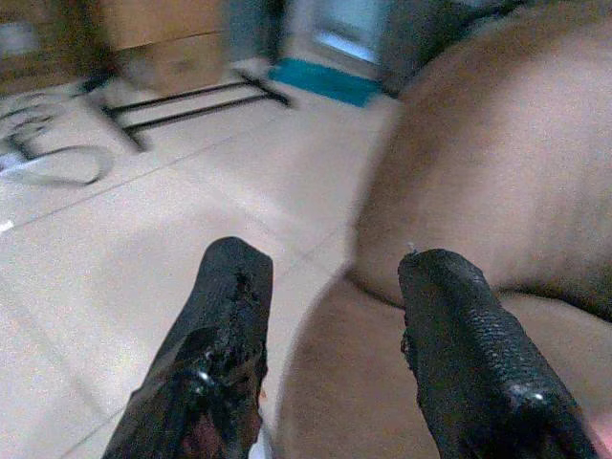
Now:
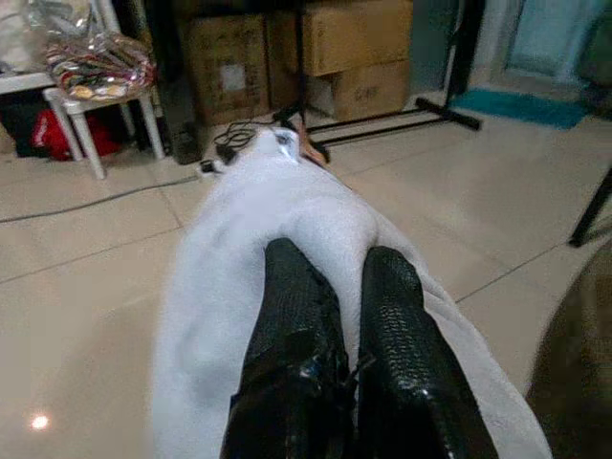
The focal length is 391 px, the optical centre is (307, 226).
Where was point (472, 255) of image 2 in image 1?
[276, 244]
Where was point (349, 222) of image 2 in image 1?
out of view
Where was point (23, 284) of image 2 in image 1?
out of view
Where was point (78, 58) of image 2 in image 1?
out of view
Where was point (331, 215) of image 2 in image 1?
out of view
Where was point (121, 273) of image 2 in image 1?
out of view
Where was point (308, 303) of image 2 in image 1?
on the gripper
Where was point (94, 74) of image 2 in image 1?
out of view
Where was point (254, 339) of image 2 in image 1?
on the gripper
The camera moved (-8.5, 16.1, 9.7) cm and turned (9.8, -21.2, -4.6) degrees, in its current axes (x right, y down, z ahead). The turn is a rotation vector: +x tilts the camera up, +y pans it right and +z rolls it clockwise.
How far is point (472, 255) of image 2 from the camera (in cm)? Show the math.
Same point in image 1: (276, 244)
Lens distortion: small
With the camera's turn undone = (276, 244) rotated by (-9.8, 21.2, 4.6) degrees = (421, 318)
Parallax in y = 318 - 255 = 63 px
Pixels from centre = 318 - 226 = 92 px
Depth = (focal length · move down - pixels from centre · move ahead) / parallax = (391 · 16.1 - 92 · 9.7) / 63 = (6295.1 - 892.4) / 63 = 5402.7 / 63 = 85.8 cm
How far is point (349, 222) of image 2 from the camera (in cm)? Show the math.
Same point in image 1: out of view, so can't triangulate
Depth by eye ≈ 8.2 cm
